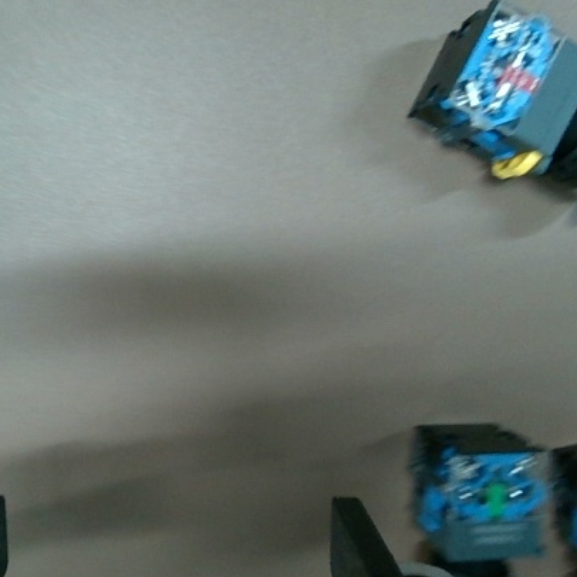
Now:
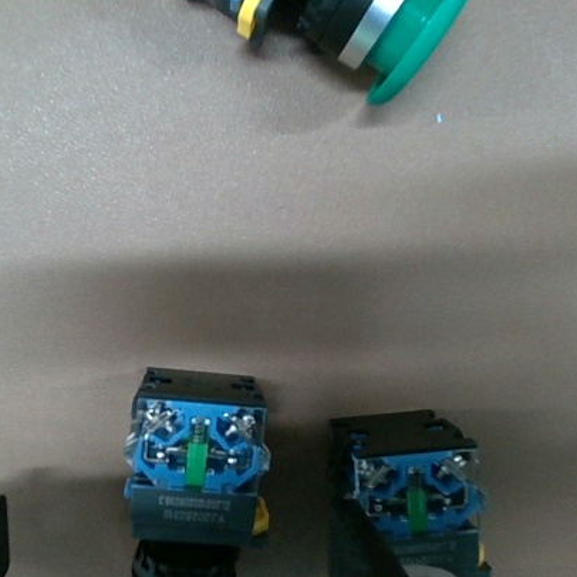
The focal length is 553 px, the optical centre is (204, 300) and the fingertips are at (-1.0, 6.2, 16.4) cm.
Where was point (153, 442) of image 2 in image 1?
[464, 486]
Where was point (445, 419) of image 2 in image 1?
out of view
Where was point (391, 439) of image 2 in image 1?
out of view
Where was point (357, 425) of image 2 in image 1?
out of view
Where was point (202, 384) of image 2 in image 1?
[483, 437]
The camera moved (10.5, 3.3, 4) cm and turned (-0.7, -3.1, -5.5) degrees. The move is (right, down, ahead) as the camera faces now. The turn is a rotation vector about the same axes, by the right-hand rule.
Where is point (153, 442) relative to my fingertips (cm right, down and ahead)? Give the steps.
Same point in image 1: (464, 486)
Lens distortion: small
With the camera's turn undone = (464, 486) rotated by (0.7, 3.1, 5.5) degrees = (481, 509)
Disparity in x = 481 - 153 = 328 px
Pixels from centre = 481 - 204 = 277 px
Depth = (focal length * move right - pixels from centre * move ahead) / disparity = (553 * 10.5 - 277 * 4) / 328 = (5806.5 - 1108) / 328 = 4698.5 / 328 = 14.3 cm
Right of the camera = (x - centre x) * depth / focal length = (153 - 204) * 14.3 / 553 = -1.3 cm
Down from the camera = (y - centre y) * depth / focal length = (442 - 300) * 14.3 / 553 = 3.7 cm
From the fingertips = (right, down, depth) - fingertips = (-1.3, 3.7, 14.3) - (-1.0, 6.2, 16.4) = (-0.3, -2.5, -2.1) cm
Between the fingers? no
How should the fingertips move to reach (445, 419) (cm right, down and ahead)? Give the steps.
Same point in image 1: out of view, so can't triangulate
Depth ~ 15.9 cm
Right of the camera = (x - centre x) * depth / focal length = (445 - 204) * 15.9 / 553 = 6.9 cm
Down from the camera = (y - centre y) * depth / focal length = (419 - 300) * 15.9 / 553 = 3.4 cm
From the fingertips = (right, down, depth) - fingertips = (6.9, 3.4, 15.9) - (-1.0, 6.2, 16.4) = (7.9, -2.8, -0.5) cm
Between the fingers? no
